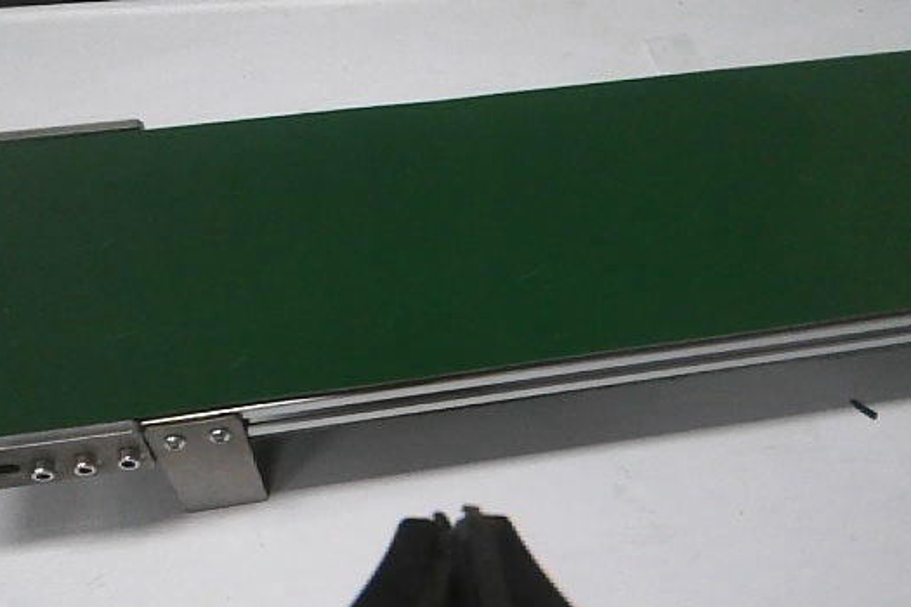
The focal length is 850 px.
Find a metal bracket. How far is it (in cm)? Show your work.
Pixel: (205, 458)
Endpoints: (162, 468), (253, 453)
Apparent size = sqrt((253 - 162)^2 + (468 - 453)^2) = 92 px
Actual size: about 3.4 cm
Distance = focal length * actual size / apparent size = 850 * 3.4 / 92 = 31.4 cm
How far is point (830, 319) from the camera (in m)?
0.331
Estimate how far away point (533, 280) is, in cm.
33.8
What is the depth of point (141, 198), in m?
0.356
